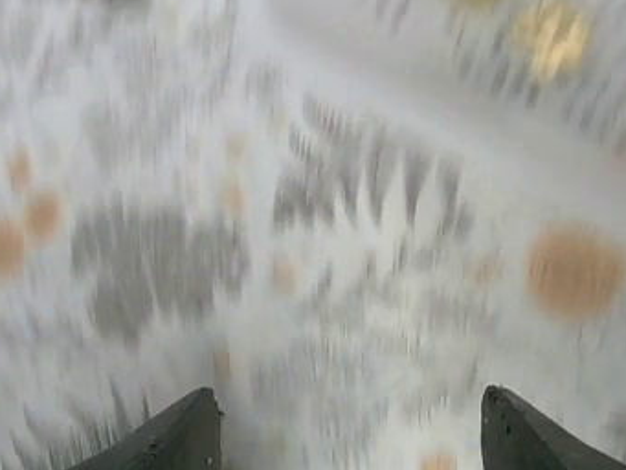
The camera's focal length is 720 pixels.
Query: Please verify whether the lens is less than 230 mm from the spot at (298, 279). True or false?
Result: False
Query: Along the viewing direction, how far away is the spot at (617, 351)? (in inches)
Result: 12.6 in
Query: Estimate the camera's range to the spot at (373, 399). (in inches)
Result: 14.5 in
